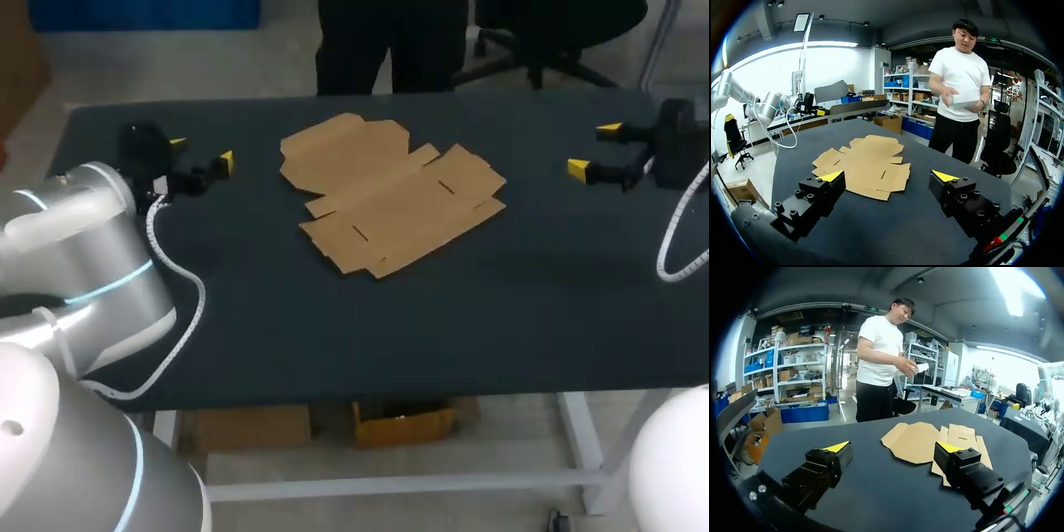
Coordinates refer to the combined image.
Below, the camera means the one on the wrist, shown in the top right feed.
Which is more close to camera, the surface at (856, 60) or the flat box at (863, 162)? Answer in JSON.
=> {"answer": "flat box at (863, 162)"}
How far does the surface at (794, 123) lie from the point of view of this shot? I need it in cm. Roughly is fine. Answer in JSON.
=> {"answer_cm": 112}
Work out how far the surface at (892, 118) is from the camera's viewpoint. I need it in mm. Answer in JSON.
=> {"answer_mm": 2676}
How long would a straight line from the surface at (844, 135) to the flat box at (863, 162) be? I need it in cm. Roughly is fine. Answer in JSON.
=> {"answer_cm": 31}
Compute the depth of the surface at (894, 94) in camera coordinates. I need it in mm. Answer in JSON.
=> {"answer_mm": 3442}
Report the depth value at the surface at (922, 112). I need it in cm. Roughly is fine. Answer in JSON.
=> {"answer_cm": 321}
